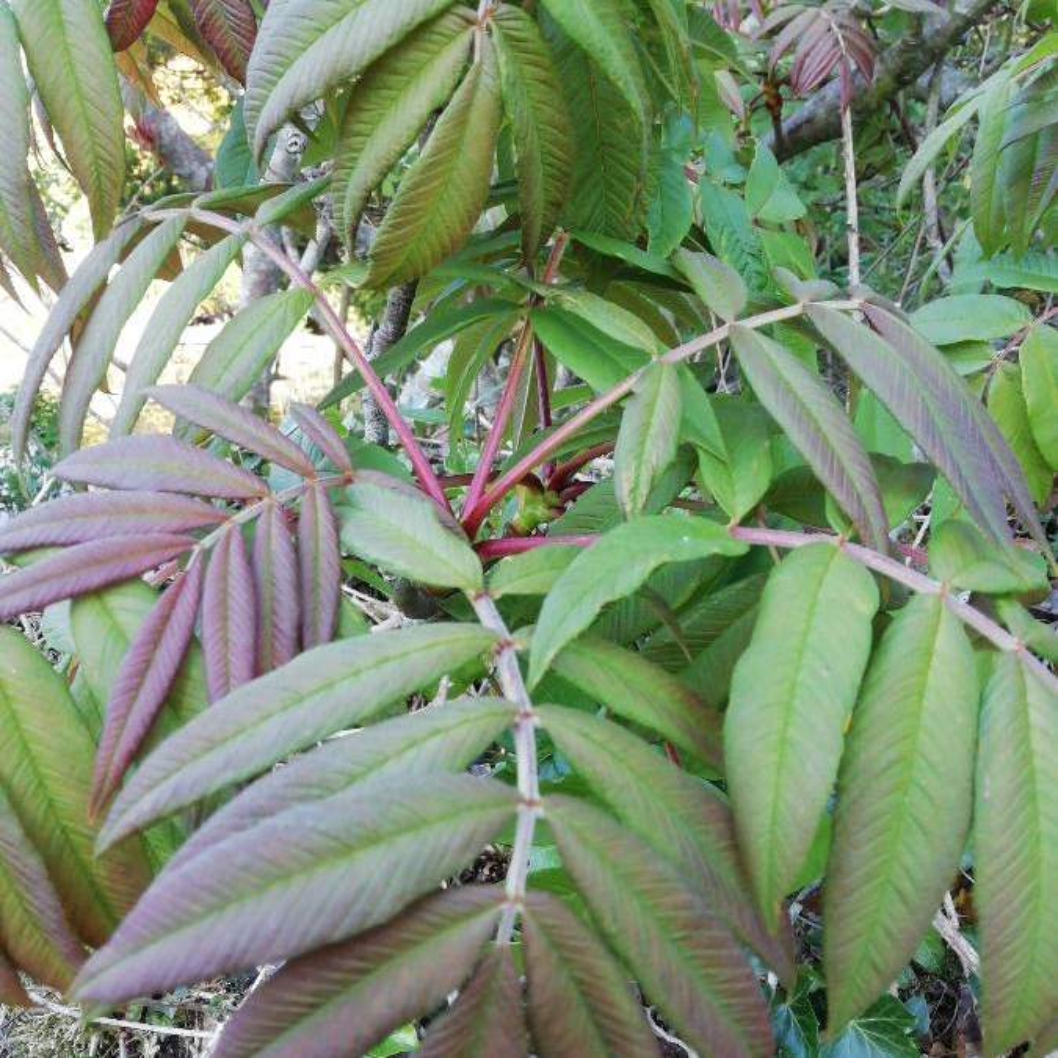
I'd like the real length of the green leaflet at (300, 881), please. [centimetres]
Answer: approximately 11.0 cm
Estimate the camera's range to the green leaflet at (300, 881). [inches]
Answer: approximately 13.7 in
